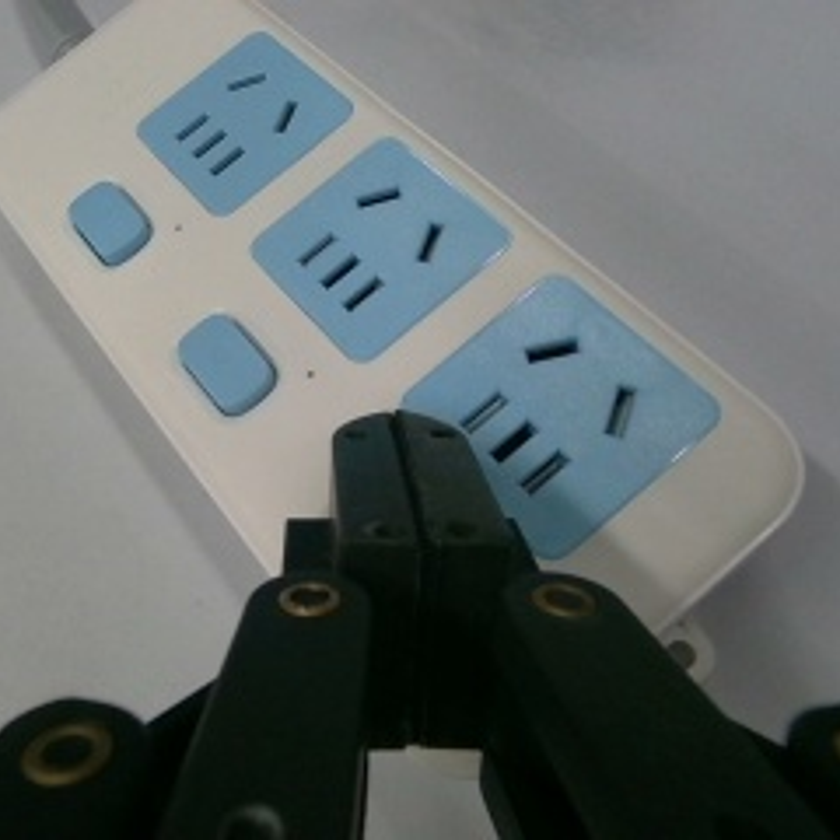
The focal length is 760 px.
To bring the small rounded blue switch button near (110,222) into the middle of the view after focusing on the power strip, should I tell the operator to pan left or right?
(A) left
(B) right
(A)
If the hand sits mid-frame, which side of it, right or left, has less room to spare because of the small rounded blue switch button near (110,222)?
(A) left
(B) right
(A)
